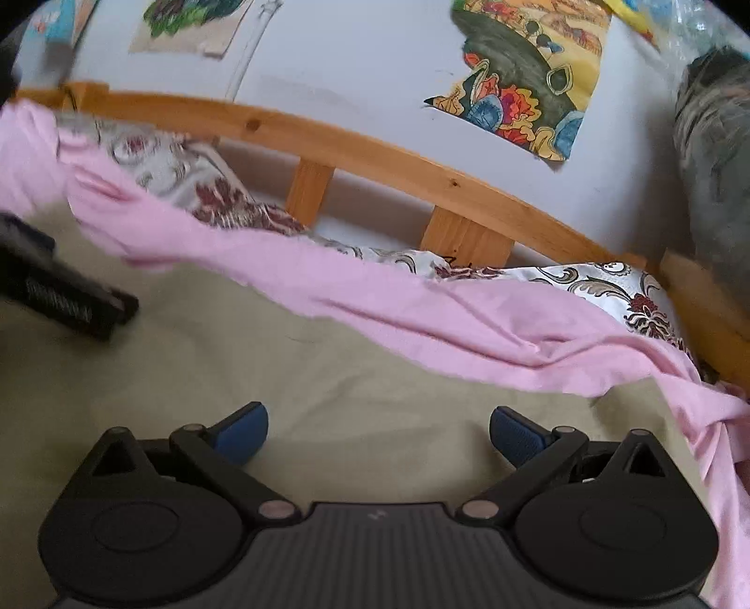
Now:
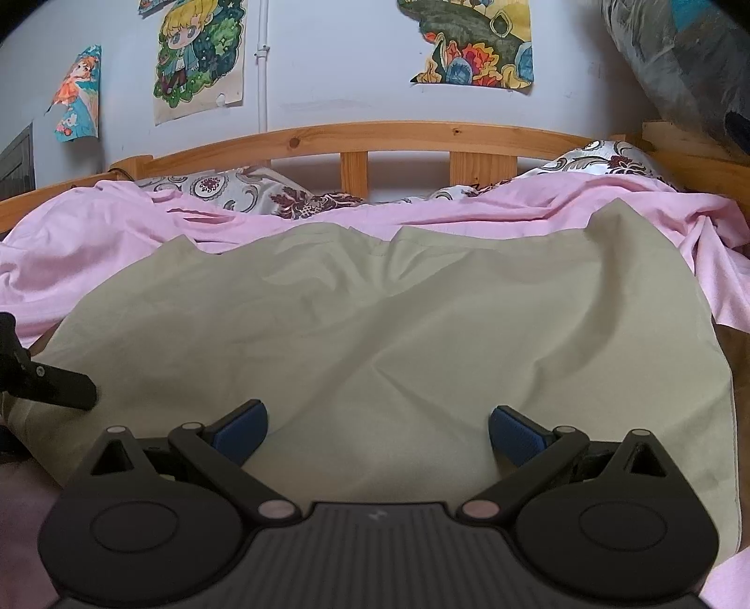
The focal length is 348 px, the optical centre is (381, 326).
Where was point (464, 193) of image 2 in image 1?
[434, 268]
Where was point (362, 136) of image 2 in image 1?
[335, 146]
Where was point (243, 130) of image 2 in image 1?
[209, 90]
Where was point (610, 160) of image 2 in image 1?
[632, 299]
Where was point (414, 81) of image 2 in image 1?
[428, 102]
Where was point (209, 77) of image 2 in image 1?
[203, 14]
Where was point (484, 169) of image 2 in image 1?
[469, 243]
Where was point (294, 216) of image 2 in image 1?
[212, 221]
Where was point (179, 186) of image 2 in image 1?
[101, 136]
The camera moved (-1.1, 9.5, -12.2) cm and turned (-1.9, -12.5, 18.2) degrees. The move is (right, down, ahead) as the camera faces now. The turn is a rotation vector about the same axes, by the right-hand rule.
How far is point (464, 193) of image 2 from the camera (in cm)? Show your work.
In image 1: (434, 268)
Lens distortion: too large to triangulate
Estimated depth ~ 49.6 cm
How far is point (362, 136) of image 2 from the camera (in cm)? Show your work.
In image 1: (335, 146)
Lens distortion: too large to triangulate
Estimated depth ~ 52.0 cm
